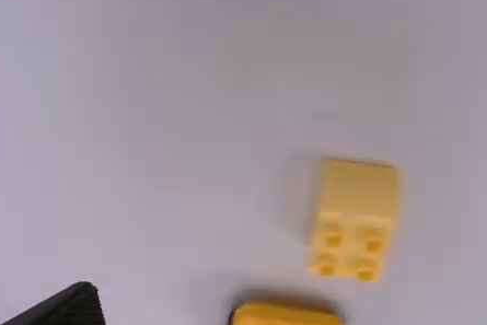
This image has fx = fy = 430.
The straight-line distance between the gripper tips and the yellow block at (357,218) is 7.6 centimetres.
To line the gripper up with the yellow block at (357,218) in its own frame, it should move 2.0 centimetres to the right and 2.5 centimetres down.
